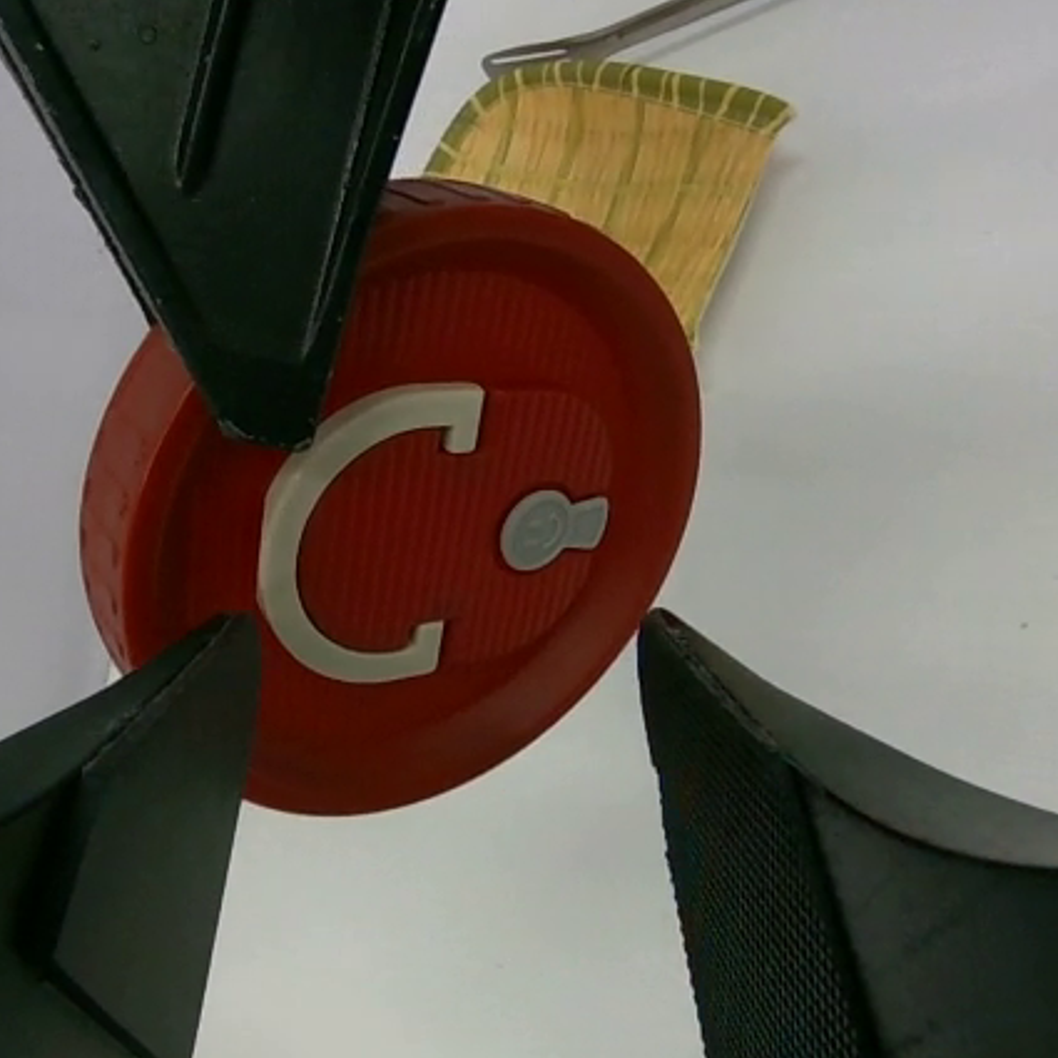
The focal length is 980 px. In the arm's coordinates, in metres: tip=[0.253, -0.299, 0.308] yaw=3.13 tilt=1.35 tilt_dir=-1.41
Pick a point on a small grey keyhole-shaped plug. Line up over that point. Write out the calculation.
Small grey keyhole-shaped plug: at (546, 524)
Where the gripper would land: (920, 815)
Error right in the image: about 0.002 m
Error up in the image: about 0.029 m
Image right, in the arm's axes = (cos(yaw), sin(yaw)) = (cos(3.13), sin(3.13)) = (-1.000, 0.012)
Image up, in the arm's axes = (-sin(yaw), cos(yaw)) = (-0.012, -1.000)
Move = error right * image right + error up * image up = 0.002 * (-1.000, 0.012) + 0.029 * (-0.012, -1.000) = (-0.002, -0.029) m
Target = tip + move = (0.253, -0.299) + (-0.002, -0.029) = (0.251, -0.328) m
Length of the move = sqrt((-0.002)^2 + (-0.029)^2) = 0.029 m
Lined up before the move (within 0.02 m)? 0.029 >= 0.02, so no
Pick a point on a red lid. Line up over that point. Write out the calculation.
Red lid: at (446, 566)
Where the gripper would land: (920, 815)
Error right in the image: about -0.011 m
Error up in the image: about 0.019 m
Image right, in the arm's axes = (cos(yaw), sin(yaw)) = (cos(3.13), sin(3.13)) = (-1.000, 0.012)
Image up, in the arm's axes = (-sin(yaw), cos(yaw)) = (-0.012, -1.000)
Move = error right * image right + error up * image up = -0.011 * (-1.000, 0.012) + 0.019 * (-0.012, -1.000) = (0.011, -0.019) m
Target = tip + move = (0.253, -0.299) + (0.011, -0.019) = (0.264, -0.318) m
Length of the move = sqrt(0.011^2 + (-0.019)^2) = 0.022 m
Lined up before the move (within 0.02 m)? 0.022 >= 0.02, so no
